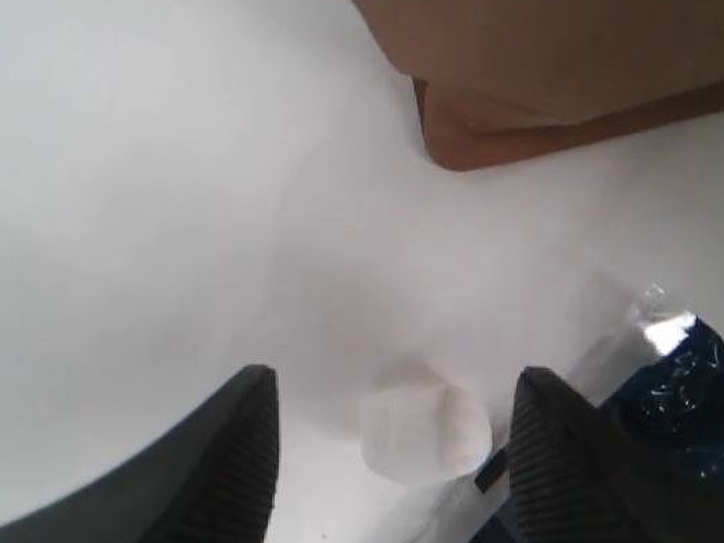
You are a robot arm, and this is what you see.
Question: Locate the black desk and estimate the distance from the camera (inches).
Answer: I can't tell, because I don't see any black desk.

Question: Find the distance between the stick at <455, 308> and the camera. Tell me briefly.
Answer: I don't see the stick anywhere in the frame.

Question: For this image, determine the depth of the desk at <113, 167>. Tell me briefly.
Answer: 7.8 in from the camera.

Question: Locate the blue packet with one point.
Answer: <719, 413>

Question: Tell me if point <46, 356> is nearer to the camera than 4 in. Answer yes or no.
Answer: no

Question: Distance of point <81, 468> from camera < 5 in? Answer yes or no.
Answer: no

